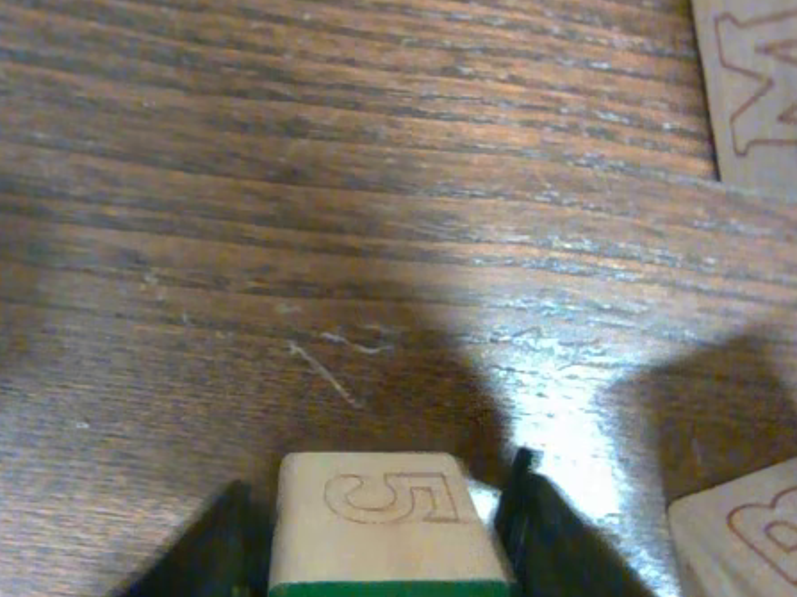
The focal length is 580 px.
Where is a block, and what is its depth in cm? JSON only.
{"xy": [384, 549], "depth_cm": 7.5}
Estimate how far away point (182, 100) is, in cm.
8.6
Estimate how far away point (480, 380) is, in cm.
10.1
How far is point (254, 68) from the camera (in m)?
0.086
